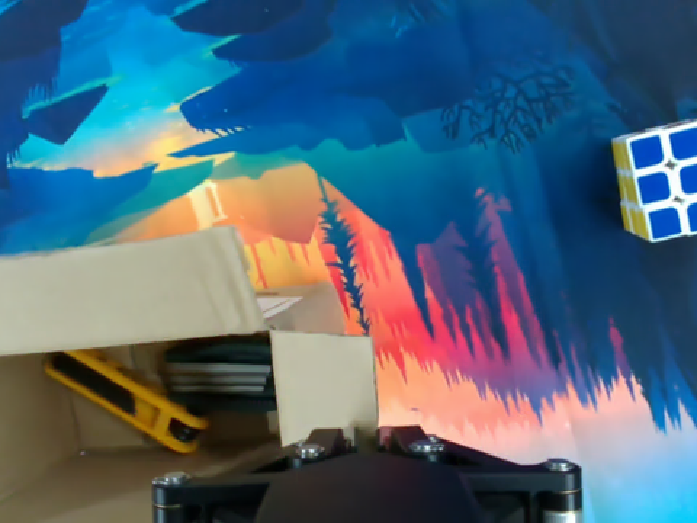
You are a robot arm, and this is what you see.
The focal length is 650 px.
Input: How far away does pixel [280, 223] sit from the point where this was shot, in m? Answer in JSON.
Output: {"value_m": 0.431}
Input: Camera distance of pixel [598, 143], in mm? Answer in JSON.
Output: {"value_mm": 382}
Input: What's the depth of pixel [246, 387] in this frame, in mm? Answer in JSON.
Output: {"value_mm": 425}
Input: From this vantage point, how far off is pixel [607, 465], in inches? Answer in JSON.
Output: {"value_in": 16.4}
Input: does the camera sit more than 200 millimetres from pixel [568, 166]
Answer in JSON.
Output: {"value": true}
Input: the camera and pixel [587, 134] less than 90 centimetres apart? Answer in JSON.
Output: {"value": true}
